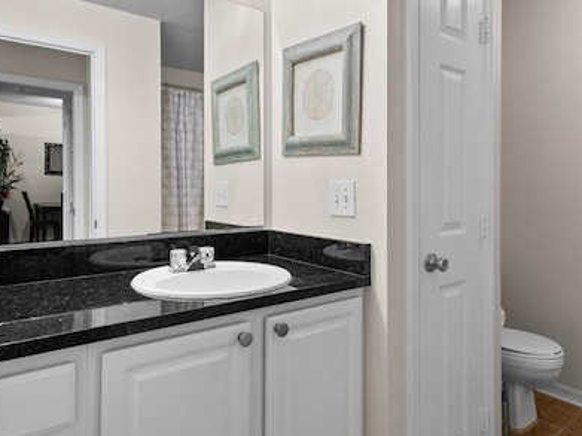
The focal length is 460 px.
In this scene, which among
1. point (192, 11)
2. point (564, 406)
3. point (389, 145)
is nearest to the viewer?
point (389, 145)

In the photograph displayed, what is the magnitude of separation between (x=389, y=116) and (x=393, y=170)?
173 millimetres

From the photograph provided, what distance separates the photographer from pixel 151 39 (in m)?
1.67

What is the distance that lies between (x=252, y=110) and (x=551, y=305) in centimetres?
203

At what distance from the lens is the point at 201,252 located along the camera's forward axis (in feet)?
5.12

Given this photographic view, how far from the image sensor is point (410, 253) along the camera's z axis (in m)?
1.52

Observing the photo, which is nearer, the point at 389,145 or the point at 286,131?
the point at 389,145

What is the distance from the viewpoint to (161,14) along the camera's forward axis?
1675 millimetres

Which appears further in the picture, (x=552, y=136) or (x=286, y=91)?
(x=552, y=136)

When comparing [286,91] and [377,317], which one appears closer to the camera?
[377,317]

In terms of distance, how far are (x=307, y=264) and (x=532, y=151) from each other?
1.72m

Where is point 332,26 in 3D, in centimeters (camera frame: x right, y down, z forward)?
(15, -70, 160)

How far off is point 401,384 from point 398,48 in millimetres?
1106

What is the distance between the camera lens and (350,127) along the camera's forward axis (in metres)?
1.54

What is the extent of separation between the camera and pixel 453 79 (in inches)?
64.1

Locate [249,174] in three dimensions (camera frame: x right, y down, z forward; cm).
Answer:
(-17, -18, 190)

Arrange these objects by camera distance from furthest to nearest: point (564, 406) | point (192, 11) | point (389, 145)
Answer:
1. point (564, 406)
2. point (192, 11)
3. point (389, 145)

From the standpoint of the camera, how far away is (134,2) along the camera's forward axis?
63.4 inches

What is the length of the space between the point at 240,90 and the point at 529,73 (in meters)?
1.80

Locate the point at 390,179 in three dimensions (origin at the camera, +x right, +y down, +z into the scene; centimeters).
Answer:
(32, -13, 145)

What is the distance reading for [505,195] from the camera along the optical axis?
2.79 metres

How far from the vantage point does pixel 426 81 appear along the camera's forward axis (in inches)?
60.0

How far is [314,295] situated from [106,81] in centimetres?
103
